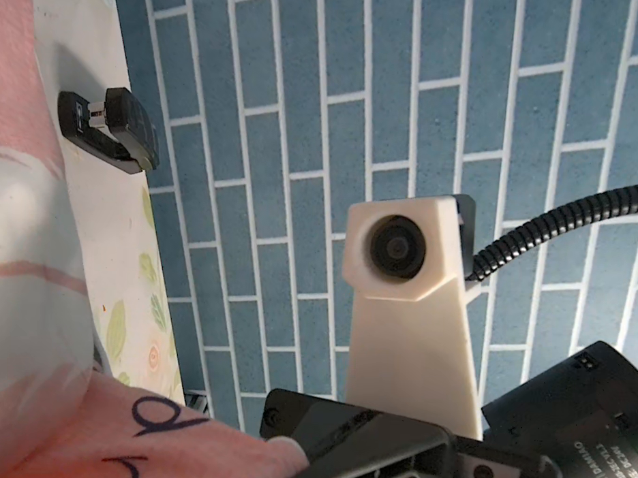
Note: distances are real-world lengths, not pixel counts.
Kindly provide the distance between point (524, 9) and point (324, 456).
~42.7 centimetres

Give me the depth of point (581, 117).
~47.1 centimetres

Let me know the depth of point (324, 456).
~13.0 centimetres

